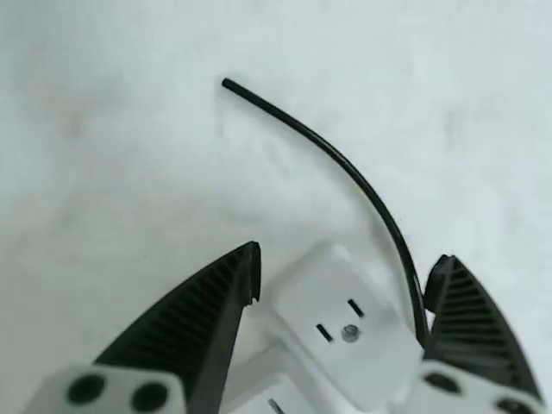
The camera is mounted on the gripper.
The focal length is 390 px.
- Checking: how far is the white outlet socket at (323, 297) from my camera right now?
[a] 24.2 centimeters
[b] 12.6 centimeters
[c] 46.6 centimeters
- b
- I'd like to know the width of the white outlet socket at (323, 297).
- 3.2 centimeters
